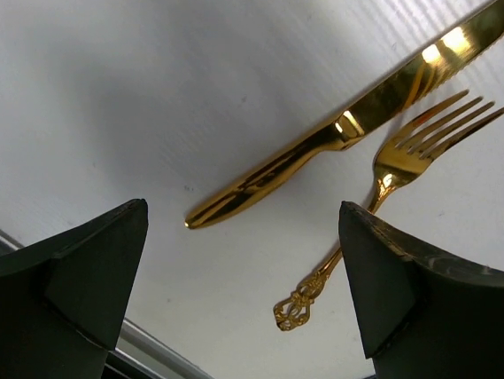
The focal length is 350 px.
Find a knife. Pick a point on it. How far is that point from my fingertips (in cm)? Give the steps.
Where the fingertips would meet: pixel (241, 208), depth ≈ 14.9 cm
Knife: pixel (452, 51), depth ≈ 15.0 cm
Forward = object depth - fingertip depth = 15.0 - 14.9 = 0.1 cm
Right of the fingertips ≈ 9.2 cm
Down from the fingertips ≈ -6.8 cm
Straight-line distance = sqrt(forward^2 + right^2 + down^2) = sqrt(0.1^2 + 9.2^2 + (-6.8)^2) = 11.4 cm
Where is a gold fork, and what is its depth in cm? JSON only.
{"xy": [407, 154], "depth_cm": 17.7}
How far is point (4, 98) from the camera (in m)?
0.190
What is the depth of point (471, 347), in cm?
6.1
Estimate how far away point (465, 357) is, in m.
0.064
